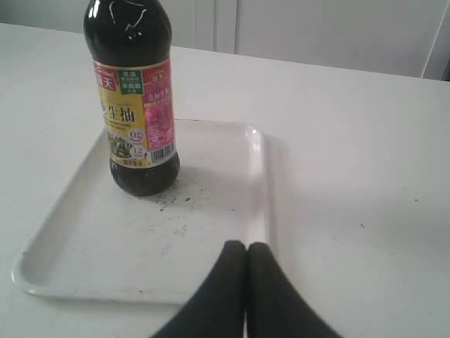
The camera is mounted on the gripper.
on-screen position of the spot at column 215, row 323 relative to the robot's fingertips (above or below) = below
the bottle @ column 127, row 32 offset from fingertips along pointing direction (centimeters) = 20
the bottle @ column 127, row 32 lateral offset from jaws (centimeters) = 9 left
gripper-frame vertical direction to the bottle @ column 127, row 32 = up
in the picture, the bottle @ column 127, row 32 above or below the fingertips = above
